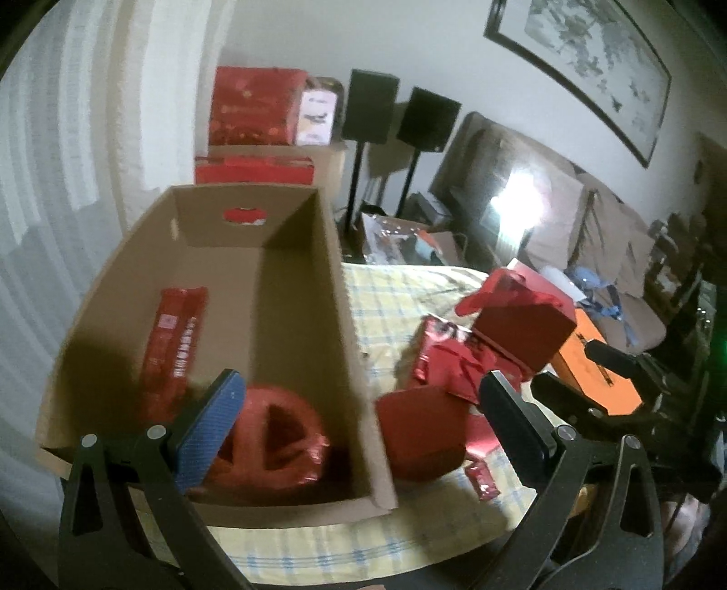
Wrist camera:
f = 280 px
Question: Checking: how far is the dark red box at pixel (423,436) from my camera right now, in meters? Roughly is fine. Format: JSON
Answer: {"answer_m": 0.18}

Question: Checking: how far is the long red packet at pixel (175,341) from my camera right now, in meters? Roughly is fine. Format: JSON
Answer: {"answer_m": 0.26}

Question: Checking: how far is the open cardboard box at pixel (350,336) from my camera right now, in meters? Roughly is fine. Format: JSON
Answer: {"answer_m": 0.19}

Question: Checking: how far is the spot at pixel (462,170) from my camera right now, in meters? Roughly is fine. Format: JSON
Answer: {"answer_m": 1.07}

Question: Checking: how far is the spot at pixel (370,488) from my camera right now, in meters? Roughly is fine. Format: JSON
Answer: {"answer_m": 0.12}

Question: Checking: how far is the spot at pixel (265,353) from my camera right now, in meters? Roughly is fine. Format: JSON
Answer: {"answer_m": 0.29}

